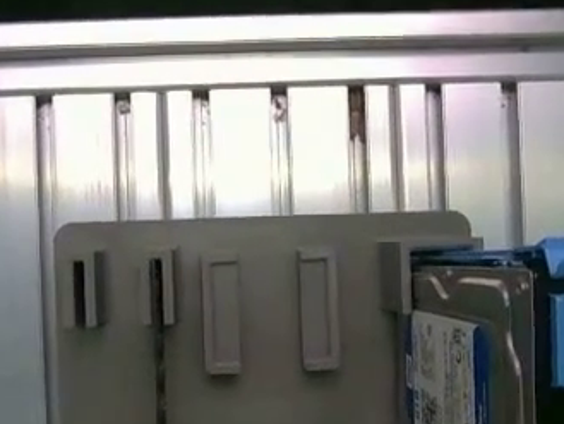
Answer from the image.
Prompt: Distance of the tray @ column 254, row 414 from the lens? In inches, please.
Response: ~13.1 inches

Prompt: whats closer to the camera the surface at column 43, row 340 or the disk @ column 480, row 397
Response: the disk @ column 480, row 397

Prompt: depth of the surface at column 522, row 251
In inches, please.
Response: ~8.4 inches

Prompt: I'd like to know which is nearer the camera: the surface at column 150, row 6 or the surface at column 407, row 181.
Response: the surface at column 407, row 181

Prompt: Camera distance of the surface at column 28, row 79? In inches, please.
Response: ~13.5 inches

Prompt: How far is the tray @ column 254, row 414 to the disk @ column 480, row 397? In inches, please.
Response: ~5.3 inches

